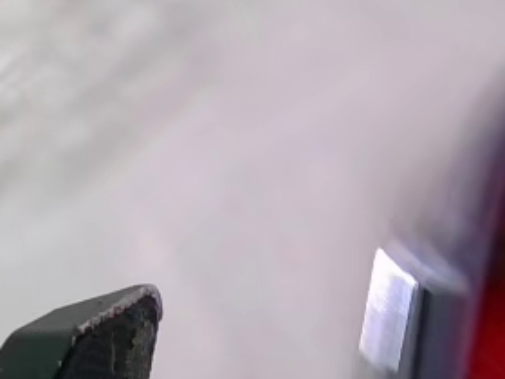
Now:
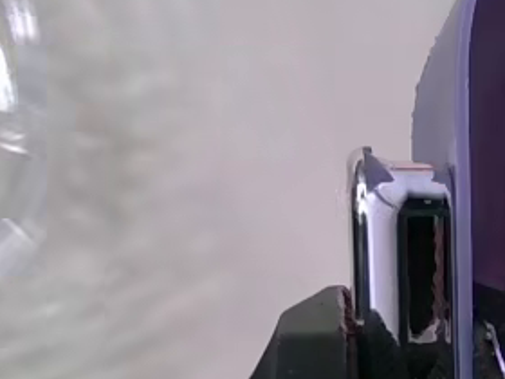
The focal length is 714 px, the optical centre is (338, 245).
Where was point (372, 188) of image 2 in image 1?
moved
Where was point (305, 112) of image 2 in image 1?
out of view
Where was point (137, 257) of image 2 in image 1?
out of view
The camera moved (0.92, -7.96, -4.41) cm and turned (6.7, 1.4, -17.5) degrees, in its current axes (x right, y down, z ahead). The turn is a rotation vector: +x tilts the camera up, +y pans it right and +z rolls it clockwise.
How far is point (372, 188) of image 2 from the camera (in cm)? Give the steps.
In image 1: it moved, so can't triangulate
Depth ~ 7.7 cm
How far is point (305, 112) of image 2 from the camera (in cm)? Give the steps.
In image 1: out of view, so can't triangulate
Depth ~ 25.0 cm
